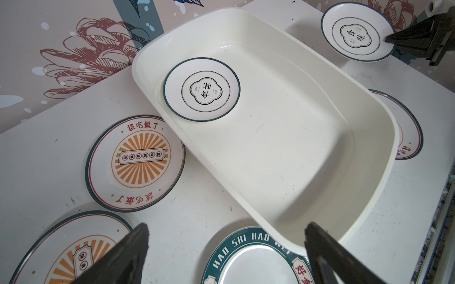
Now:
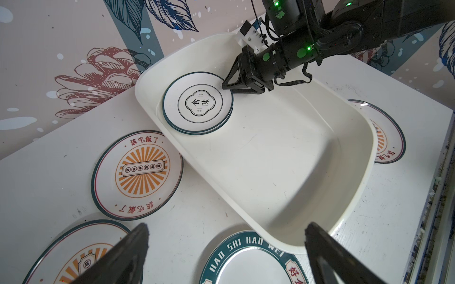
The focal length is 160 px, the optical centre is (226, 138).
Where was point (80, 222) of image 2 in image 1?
[74, 212]
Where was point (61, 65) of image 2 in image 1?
[47, 36]
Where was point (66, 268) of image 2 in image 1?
[60, 259]
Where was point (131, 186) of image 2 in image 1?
[129, 175]
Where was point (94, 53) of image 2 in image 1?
[85, 24]
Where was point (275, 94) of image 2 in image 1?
[286, 80]
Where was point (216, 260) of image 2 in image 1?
[220, 256]
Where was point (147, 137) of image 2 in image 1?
[146, 123]
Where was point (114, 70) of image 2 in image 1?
[108, 46]
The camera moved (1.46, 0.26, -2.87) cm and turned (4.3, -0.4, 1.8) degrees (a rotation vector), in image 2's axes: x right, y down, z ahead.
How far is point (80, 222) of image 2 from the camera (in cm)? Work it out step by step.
Same point in image 1: (74, 212)
Lens distortion: small, but non-square pixels can throw off triangulation
Depth ≈ 29.9 cm
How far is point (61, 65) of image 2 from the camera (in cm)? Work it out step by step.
Same point in image 1: (47, 36)
Lens distortion: small, but non-square pixels can throw off triangulation
Depth ≈ 34.2 cm
